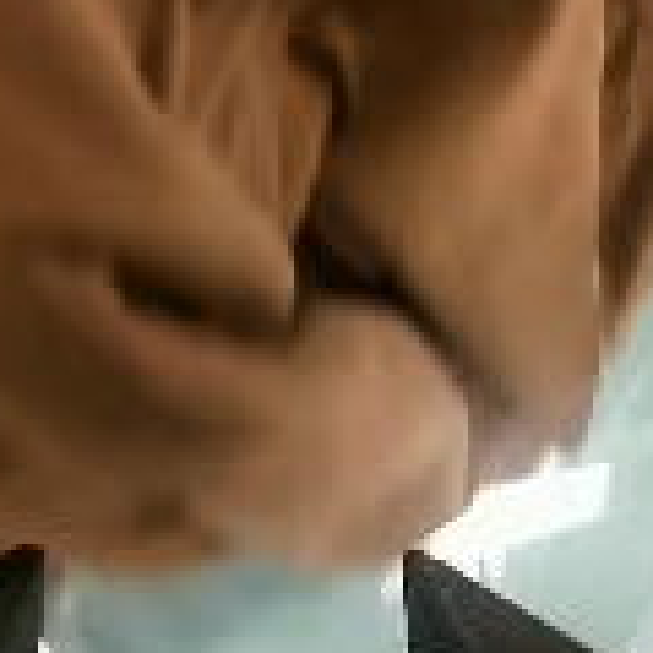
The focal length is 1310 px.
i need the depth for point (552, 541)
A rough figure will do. 50 cm
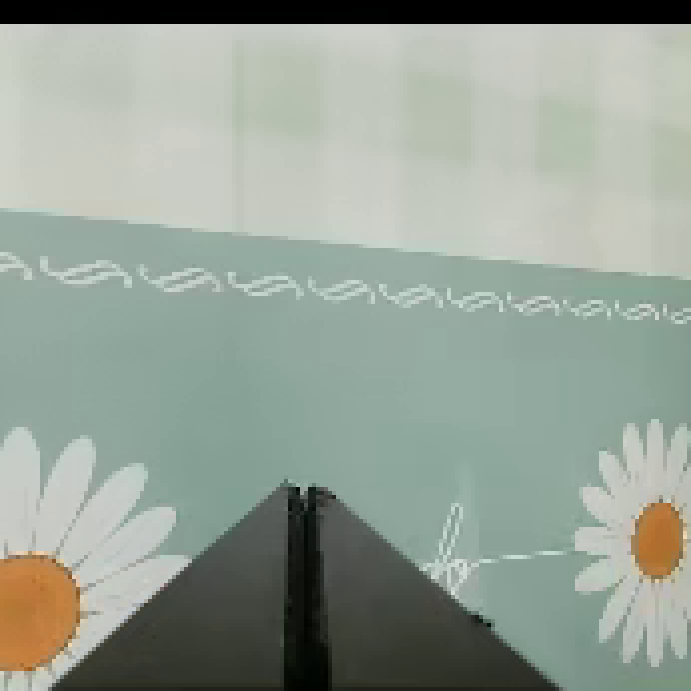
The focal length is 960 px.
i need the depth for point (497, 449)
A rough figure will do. 42 cm
